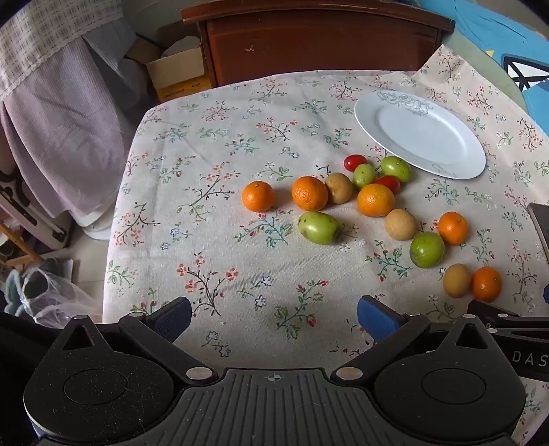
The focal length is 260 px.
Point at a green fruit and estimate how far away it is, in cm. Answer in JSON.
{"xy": [319, 228], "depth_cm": 20.1}
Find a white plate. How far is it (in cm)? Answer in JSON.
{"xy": [414, 129], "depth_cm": 30.0}
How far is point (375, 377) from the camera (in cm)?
6.0
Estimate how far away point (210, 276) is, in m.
0.207
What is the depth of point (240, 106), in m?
0.347
